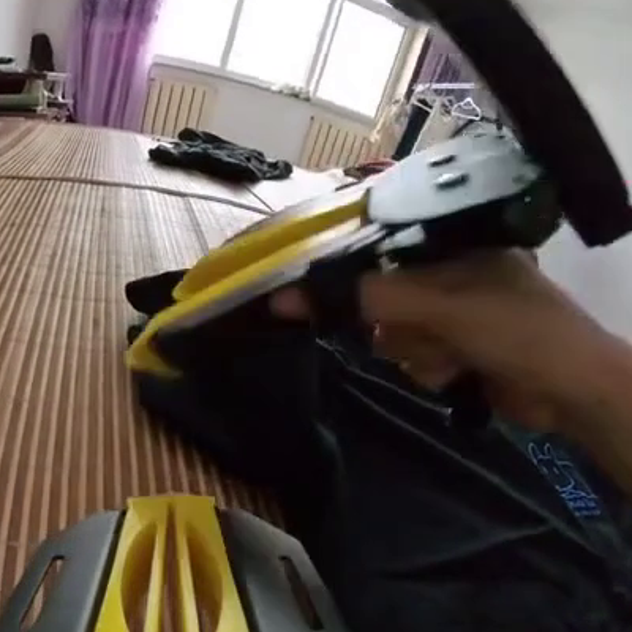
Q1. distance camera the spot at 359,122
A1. Depth: 4529 millimeters.

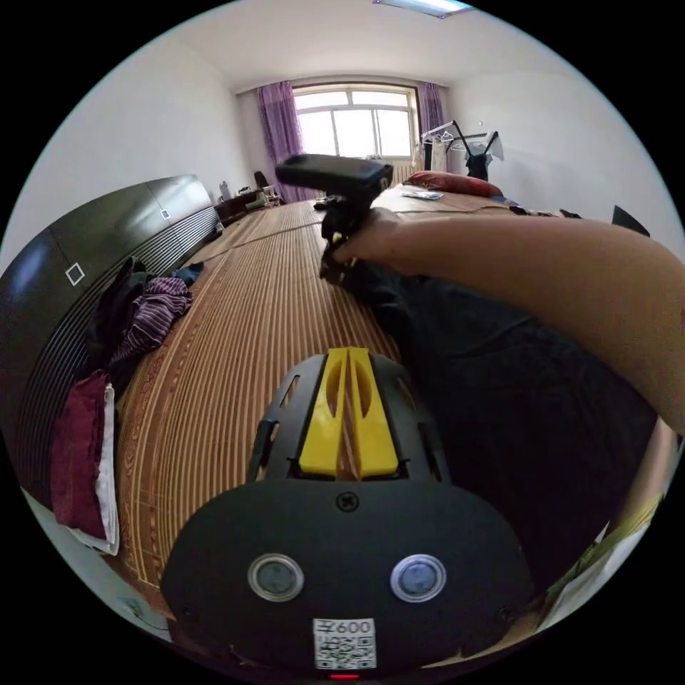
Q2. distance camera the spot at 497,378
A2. Depth: 206 millimeters.

